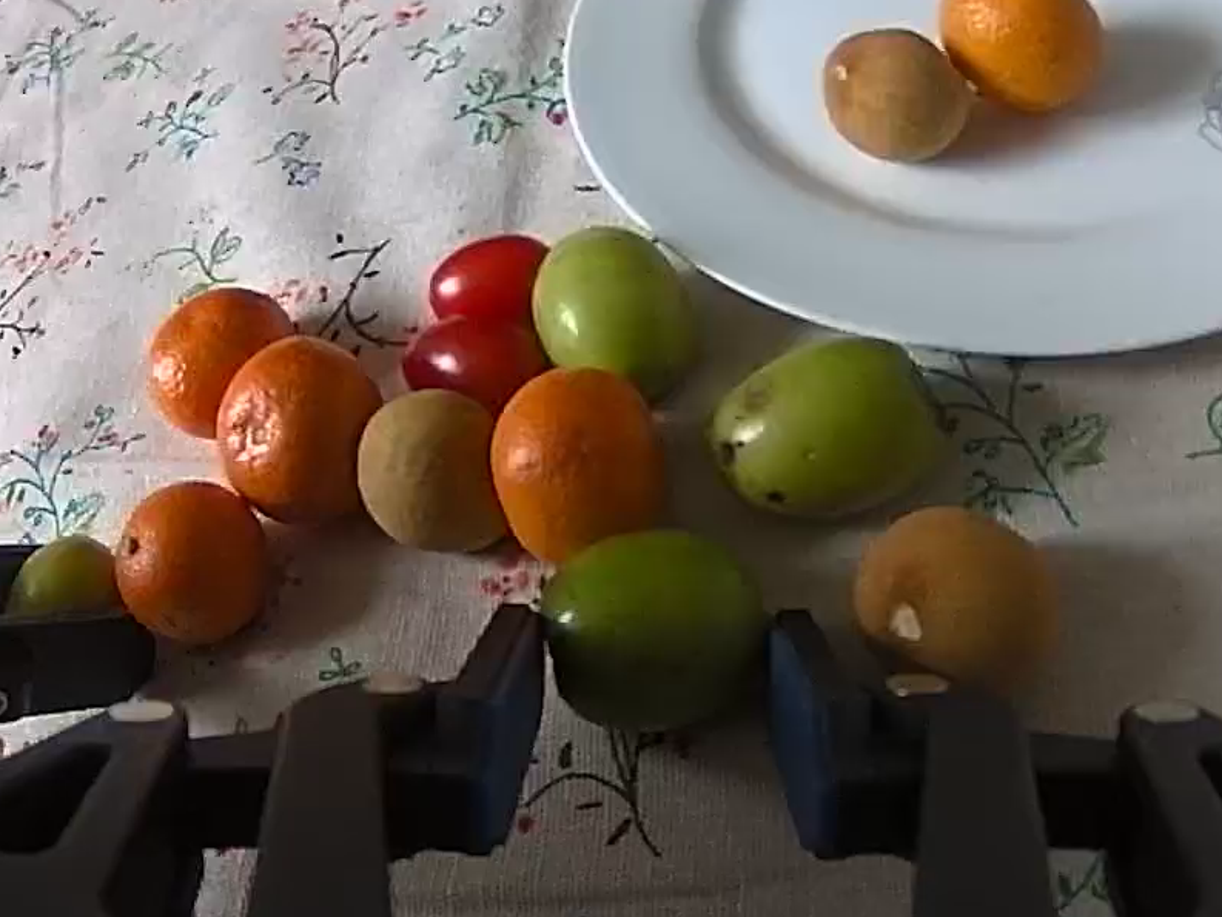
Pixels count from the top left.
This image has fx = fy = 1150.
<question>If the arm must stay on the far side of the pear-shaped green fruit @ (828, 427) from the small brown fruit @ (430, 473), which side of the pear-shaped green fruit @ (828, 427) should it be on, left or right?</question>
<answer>right</answer>
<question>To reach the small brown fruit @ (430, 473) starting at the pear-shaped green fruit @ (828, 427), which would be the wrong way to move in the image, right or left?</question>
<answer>right</answer>
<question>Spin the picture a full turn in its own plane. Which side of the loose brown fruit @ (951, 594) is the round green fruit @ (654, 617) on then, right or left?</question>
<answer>left</answer>
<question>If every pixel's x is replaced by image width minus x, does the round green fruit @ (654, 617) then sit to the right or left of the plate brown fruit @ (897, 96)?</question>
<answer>right</answer>
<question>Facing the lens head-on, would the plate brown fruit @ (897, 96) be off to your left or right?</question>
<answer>left</answer>
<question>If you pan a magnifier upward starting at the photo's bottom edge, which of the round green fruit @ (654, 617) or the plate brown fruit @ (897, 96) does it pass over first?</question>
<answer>the round green fruit</answer>
